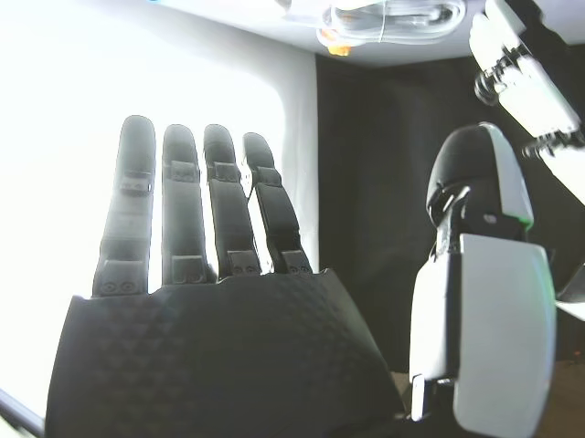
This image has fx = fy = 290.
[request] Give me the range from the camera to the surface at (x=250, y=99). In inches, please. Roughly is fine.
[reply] 22 in
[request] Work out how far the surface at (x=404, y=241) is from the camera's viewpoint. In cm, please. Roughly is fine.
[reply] 76 cm
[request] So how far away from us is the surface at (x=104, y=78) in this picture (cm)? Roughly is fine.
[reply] 42 cm
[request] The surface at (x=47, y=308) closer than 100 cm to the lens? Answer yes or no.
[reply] yes
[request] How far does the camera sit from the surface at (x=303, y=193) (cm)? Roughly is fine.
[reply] 68 cm
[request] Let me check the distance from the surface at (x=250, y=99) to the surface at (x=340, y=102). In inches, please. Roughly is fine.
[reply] 11 in
